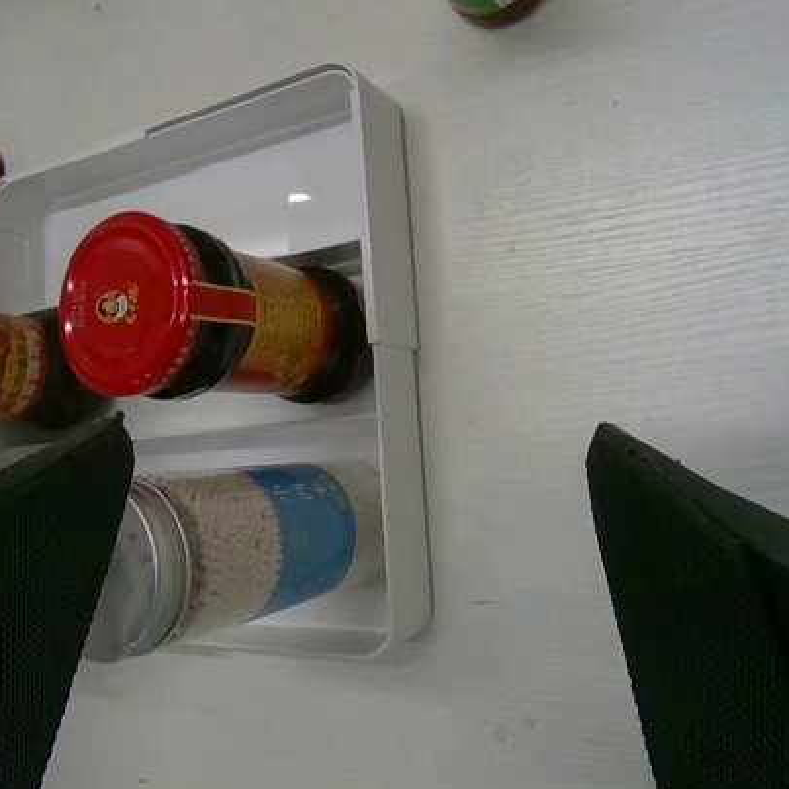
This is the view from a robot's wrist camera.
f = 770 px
Operator: On which side, left or right, of the fingers is the red-lidded jar at (x=169, y=314)? Use a full sentence.
Robot: Compared with the jaws, the red-lidded jar at (x=169, y=314) is off to the left.
Operator: Is 20 cm more than the distance from the fingertips to the tray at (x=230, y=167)?
Robot: No.
Operator: Quick check: fingertips to the red-lidded jar at (x=169, y=314), along the approach axis, how far, in centimeters? Use a full sentence.
Robot: The red-lidded jar at (x=169, y=314) lies ahead of the gripper tips, along the gripper axis, by 9.0 cm.
